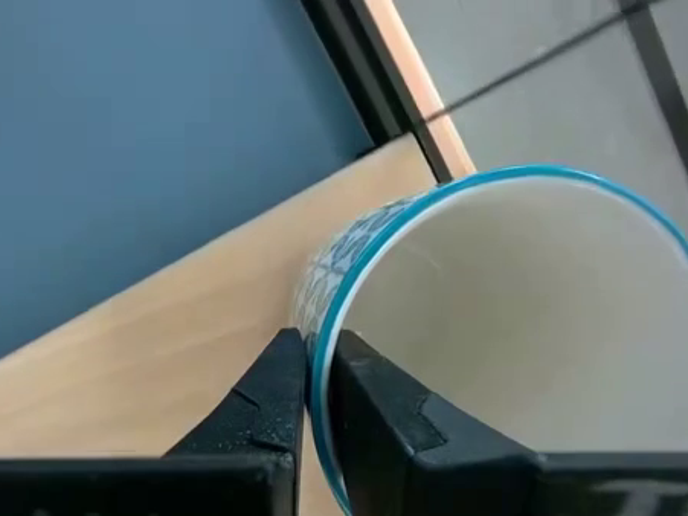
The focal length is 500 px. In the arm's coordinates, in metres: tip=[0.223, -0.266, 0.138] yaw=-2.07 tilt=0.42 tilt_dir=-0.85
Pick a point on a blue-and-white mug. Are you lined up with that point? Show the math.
Blue-and-white mug: pixel (520, 283)
Where the gripper would land: (268, 327)
Error right in the picture ≈ 0.068 m
Error up in the picture ≈ 0.018 m
Picture right, in the arm's axes = (cos(yaw), sin(yaw)) = (cos(-2.07), sin(-2.07)) = (-0.479, -0.878)
Picture up, in the arm's axes = (-sin(yaw), cos(yaw)) = (0.878, -0.479)
Move = error right × picture right + error up × picture up = 0.068 × (-0.479, -0.878) + 0.018 × (0.878, -0.479) = (-0.017, -0.068) m
New position = tip + move = (0.223, -0.266) + (-0.017, -0.068) = (0.206, -0.334) m
Distance to move = √((-0.017)² + (-0.068)²) = 0.070 m
Lined up (within 0.02 m)? 0.070 ≥ 0.02, so no
